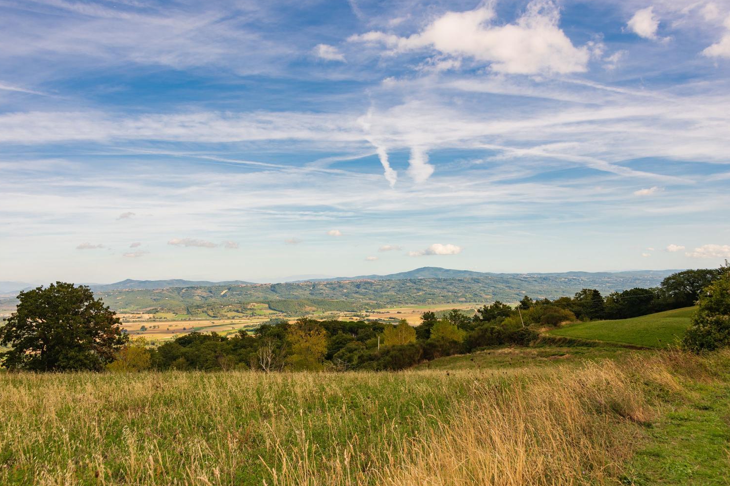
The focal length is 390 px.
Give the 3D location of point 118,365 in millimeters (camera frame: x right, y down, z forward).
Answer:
(-26624, 13228, 41383)

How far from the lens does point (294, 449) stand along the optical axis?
18.7 feet

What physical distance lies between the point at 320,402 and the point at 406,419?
248 cm

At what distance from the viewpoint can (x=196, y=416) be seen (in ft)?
27.4

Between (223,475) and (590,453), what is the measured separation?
570 centimetres

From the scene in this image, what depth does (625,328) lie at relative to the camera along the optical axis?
43297 mm

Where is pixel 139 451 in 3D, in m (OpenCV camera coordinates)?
(-3.57, 3.30, 6.06)

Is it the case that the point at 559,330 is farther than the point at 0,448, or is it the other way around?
the point at 559,330

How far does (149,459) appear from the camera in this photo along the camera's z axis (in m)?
5.19

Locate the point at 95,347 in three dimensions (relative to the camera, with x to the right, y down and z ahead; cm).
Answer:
(-1725, 674, 2446)

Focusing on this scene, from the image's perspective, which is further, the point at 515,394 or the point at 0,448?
the point at 515,394

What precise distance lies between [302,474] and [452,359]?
50608mm

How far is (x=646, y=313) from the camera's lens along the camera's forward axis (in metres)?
74.3

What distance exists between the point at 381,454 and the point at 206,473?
286cm

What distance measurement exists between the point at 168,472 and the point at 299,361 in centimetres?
5014

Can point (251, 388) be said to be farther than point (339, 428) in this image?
Yes

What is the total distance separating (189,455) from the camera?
21.0 feet

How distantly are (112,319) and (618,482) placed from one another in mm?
28884

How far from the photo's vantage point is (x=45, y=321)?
2345cm

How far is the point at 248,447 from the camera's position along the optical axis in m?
6.84

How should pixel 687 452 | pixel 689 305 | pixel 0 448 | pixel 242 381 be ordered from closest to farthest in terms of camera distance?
pixel 0 448 < pixel 687 452 < pixel 242 381 < pixel 689 305

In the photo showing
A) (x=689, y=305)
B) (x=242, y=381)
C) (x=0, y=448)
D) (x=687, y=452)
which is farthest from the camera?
(x=689, y=305)

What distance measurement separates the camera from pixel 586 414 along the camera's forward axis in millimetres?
8432
